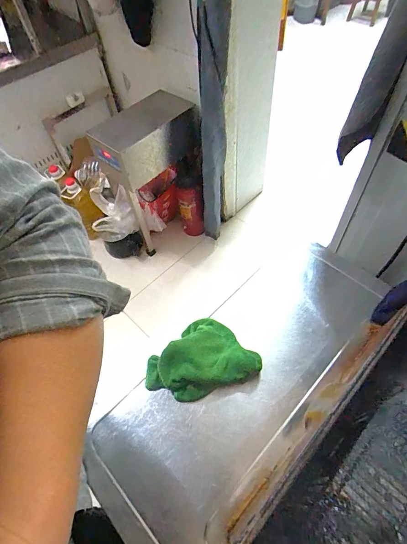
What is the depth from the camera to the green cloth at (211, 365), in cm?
47.9
